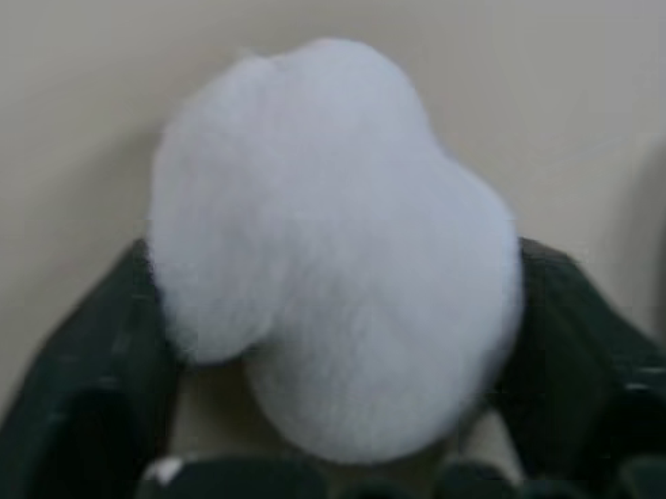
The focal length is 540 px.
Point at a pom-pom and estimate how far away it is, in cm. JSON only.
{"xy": [326, 247], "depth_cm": 6.7}
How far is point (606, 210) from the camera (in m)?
0.112
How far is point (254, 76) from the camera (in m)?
0.077
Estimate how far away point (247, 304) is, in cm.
7.0
